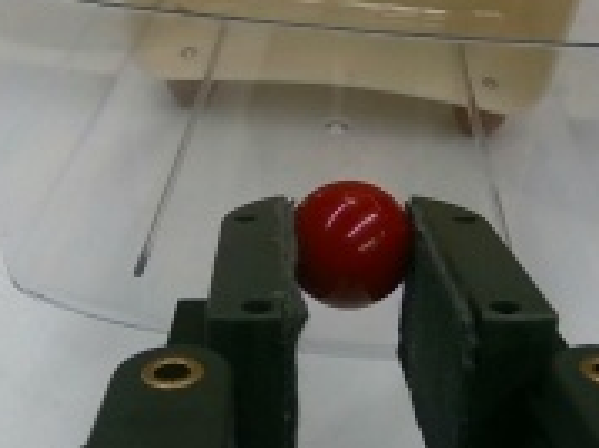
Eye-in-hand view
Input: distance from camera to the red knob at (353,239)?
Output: About 10.6 cm.
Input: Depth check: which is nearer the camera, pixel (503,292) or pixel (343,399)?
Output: Pixel (503,292).
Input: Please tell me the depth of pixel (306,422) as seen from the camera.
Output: About 15.6 cm.
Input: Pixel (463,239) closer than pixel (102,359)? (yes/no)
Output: Yes.
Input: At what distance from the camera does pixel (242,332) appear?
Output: About 7.8 cm.
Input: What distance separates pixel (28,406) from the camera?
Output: About 15.6 cm.
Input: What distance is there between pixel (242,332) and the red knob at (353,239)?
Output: About 3.3 cm.
